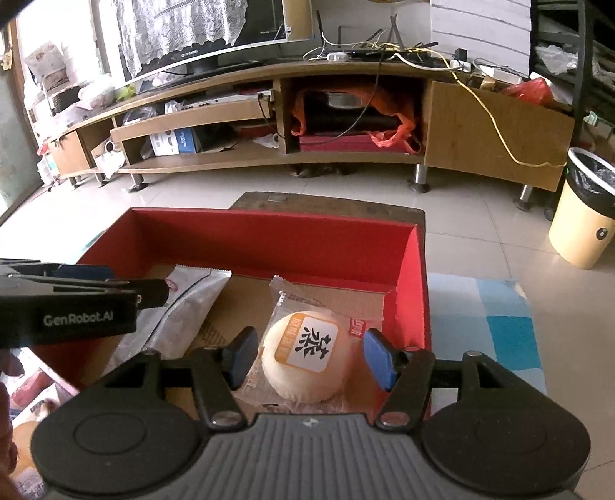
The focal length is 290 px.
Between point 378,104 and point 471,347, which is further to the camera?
point 378,104

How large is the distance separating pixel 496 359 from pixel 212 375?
8.16 inches

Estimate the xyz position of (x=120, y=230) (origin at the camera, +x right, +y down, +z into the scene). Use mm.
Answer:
(-191, -37, 242)

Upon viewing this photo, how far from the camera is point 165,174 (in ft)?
3.590

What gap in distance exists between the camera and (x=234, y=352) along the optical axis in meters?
0.103

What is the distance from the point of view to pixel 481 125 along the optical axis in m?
0.545

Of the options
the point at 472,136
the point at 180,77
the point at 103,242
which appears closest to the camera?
the point at 103,242

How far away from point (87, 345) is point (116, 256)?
93 millimetres

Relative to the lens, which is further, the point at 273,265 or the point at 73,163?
the point at 73,163

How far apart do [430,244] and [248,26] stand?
0.873 m

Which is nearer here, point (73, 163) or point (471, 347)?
point (471, 347)

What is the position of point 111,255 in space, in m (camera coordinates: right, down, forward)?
(-0.194, -0.012, 0.232)

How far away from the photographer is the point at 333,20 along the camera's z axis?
2.443ft

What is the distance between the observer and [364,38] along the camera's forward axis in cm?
76.8

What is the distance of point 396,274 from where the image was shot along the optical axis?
23.4 centimetres

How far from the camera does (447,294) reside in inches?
9.21

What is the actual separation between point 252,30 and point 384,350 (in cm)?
100.3

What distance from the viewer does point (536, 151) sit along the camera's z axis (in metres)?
0.523

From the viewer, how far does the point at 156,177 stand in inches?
42.83

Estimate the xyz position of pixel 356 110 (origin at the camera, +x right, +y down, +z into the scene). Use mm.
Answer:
(131, -451, 729)

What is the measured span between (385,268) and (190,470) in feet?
0.699

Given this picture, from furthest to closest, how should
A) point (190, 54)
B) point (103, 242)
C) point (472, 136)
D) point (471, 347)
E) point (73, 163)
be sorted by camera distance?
point (73, 163)
point (190, 54)
point (472, 136)
point (103, 242)
point (471, 347)

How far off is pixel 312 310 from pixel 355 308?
0.065 meters
